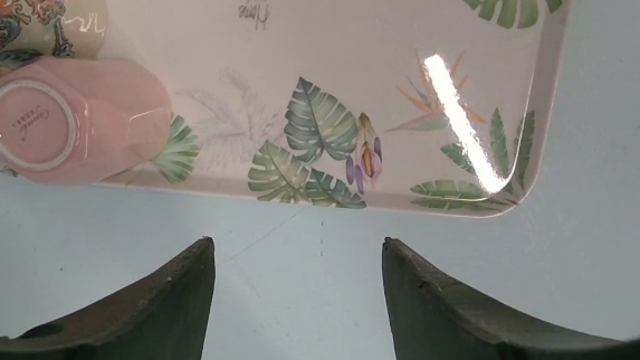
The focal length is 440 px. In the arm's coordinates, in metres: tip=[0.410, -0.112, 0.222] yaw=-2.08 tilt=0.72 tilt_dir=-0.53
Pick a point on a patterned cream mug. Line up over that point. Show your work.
Patterned cream mug: pixel (22, 1)
Going straight down, the gripper lands at: (297, 177)
Gap right in the image ≈ -0.150 m
Gap up in the image ≈ 0.111 m
Image right, in the arm's axes = (cos(yaw), sin(yaw)) = (cos(-2.08), sin(-2.08)) = (-0.487, -0.873)
Image up, in the arm's axes = (-sin(yaw), cos(yaw)) = (0.873, -0.487)
Move = gap right × image right + gap up × image up = -0.150 × (-0.487, -0.873) + 0.111 × (0.873, -0.487) = (0.170, 0.077) m
New position = tip + move = (0.410, -0.112) + (0.170, 0.077) = (0.580, -0.035) m
Distance to move = √(0.170² + 0.077²) = 0.187 m
Lined up already (within 0.02 m)? 0.187 ≥ 0.02, so no
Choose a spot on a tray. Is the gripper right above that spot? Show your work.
Tray: pixel (357, 66)
Going straight down, the gripper lands at: (297, 177)
Gap right in the image ≈ 0.047 m
Gap up in the image ≈ 0.086 m
Image right, in the arm's axes = (cos(yaw), sin(yaw)) = (cos(-2.08), sin(-2.08)) = (-0.487, -0.873)
Image up, in the arm's axes = (-sin(yaw), cos(yaw)) = (0.873, -0.487)
Move = gap right × image right + gap up × image up = 0.047 × (-0.487, -0.873) + 0.086 × (0.873, -0.487) = (0.052, -0.083) m
New position = tip + move = (0.410, -0.112) + (0.052, -0.083) = (0.462, -0.195) m
Distance to move = √(0.052² + (-0.083)²) = 0.098 m
Lined up (within 0.02 m)? 0.098 ≥ 0.02, so no
